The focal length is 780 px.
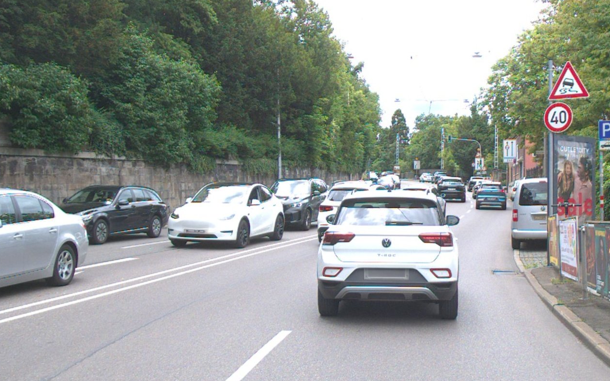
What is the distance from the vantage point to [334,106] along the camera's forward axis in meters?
61.3

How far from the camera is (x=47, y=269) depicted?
12041mm

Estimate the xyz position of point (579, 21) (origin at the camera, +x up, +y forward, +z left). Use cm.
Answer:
(480, 2262, -814)

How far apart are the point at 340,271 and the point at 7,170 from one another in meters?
16.7

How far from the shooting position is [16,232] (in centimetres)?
1131

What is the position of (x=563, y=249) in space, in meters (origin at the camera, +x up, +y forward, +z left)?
(-0.96, 13.09, -4.44)

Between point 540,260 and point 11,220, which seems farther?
point 540,260

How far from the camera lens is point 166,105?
30689 mm

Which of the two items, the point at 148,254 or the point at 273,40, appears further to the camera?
the point at 273,40

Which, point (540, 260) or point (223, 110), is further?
point (223, 110)

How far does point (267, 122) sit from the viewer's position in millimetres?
46741

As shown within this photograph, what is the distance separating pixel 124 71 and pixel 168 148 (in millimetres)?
3339

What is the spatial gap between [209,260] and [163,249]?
296cm

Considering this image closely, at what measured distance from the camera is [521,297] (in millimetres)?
11573

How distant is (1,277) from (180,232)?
29.1 ft

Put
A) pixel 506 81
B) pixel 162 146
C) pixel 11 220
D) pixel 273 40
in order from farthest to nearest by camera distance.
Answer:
pixel 506 81
pixel 273 40
pixel 162 146
pixel 11 220

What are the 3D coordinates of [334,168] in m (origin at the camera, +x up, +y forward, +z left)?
(1.69, 61.63, -2.37)

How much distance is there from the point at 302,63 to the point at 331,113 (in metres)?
10.5

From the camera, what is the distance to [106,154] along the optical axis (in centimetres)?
2743

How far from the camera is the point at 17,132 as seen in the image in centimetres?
2276

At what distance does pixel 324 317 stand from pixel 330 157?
49.9 metres

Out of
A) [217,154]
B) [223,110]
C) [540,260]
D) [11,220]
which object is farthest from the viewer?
[223,110]

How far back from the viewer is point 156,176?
3085 cm
